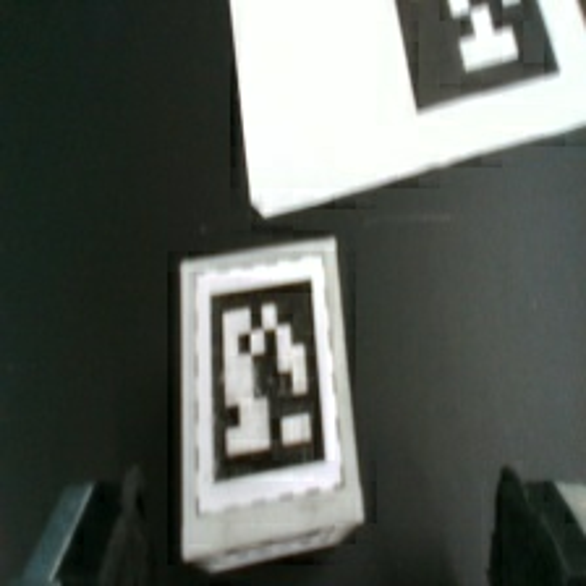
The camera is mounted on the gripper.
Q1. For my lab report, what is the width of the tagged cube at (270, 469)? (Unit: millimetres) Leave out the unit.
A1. 29

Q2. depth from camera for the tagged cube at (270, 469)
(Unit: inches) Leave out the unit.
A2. 2.8

